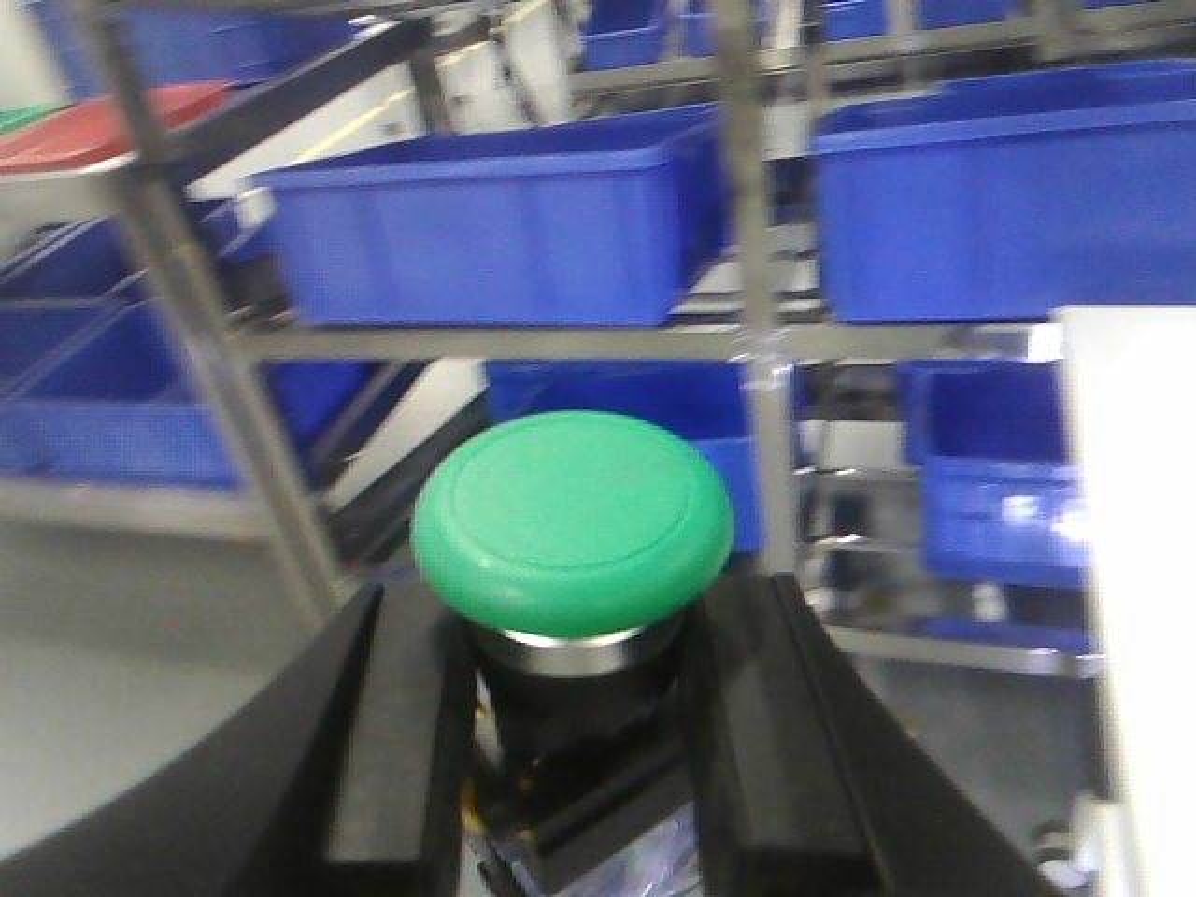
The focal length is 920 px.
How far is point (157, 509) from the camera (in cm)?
138.6
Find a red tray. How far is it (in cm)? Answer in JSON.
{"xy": [43, 150], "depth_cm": 110.8}
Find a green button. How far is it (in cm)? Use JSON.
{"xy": [570, 524], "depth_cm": 10.2}
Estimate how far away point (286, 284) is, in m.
1.06
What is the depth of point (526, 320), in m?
0.96
